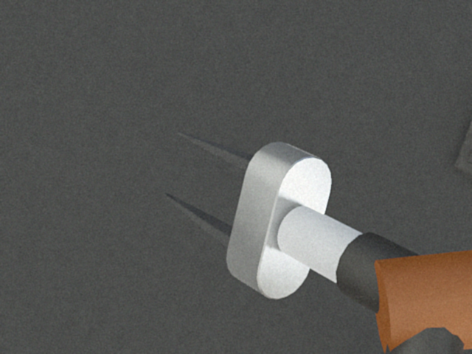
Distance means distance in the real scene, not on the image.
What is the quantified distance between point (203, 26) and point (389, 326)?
1.939ft

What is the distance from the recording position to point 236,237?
0.796 meters

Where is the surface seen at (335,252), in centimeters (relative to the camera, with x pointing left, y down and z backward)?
(-7.2, 5.4, -72.6)

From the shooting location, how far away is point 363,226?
1131 millimetres

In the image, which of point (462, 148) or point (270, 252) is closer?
point (270, 252)

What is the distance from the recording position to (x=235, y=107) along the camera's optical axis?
3.771 ft

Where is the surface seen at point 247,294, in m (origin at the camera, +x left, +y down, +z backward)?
(-0.013, 0.130, -1.121)

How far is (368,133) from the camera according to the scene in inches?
45.09

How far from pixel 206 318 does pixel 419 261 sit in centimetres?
48.3

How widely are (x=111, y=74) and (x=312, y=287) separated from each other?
0.332 m

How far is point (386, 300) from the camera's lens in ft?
2.151

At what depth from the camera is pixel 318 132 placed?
114.6 cm

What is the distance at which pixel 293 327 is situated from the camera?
3.661 feet

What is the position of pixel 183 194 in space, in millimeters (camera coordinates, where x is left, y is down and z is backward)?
(59, 19, -1136)

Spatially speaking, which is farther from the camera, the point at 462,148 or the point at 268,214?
the point at 462,148

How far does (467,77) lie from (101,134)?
422 mm

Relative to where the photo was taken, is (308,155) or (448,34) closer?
(308,155)

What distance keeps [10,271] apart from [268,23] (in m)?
0.405

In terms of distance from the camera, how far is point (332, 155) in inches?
44.96

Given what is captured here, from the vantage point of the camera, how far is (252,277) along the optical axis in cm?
78.4

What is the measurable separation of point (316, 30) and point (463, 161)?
22.4 centimetres
